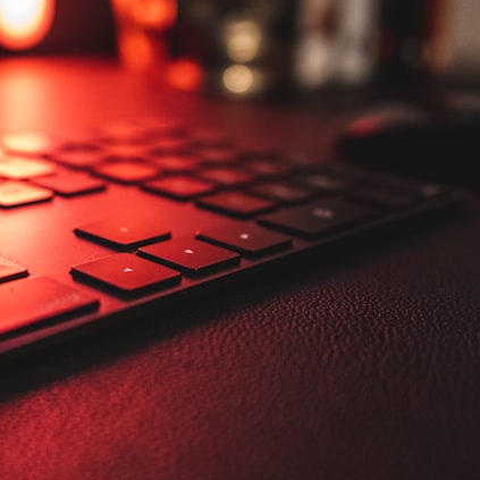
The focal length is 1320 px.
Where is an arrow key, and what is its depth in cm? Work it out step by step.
Location: (126, 275)
Edges: (70, 269), (179, 279)
Apparent size = sqrt((179 - 70)^2 + (279 - 269)^2) = 109 px
Actual size ≈ 2.1 cm
Depth = focal length * actual size / apparent size = 1320 * 2.1 / 109 = 25.4 cm
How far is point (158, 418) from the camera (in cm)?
21.7
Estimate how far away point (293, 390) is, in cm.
22.8
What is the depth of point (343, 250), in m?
0.30
